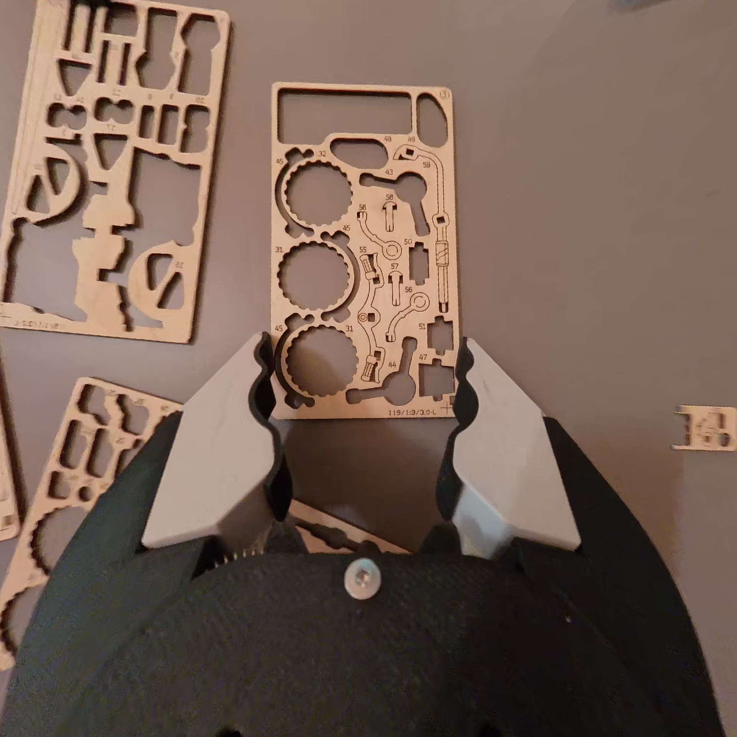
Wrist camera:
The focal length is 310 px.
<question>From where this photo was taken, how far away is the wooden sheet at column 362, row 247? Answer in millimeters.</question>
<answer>152 millimeters</answer>
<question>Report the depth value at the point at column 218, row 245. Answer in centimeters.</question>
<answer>15.1 centimeters</answer>
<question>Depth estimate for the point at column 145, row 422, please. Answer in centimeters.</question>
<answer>14.5 centimeters</answer>
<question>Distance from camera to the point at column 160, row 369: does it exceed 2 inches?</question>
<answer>Yes</answer>
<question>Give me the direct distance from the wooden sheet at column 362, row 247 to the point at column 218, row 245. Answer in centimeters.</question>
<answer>7.0 centimeters</answer>
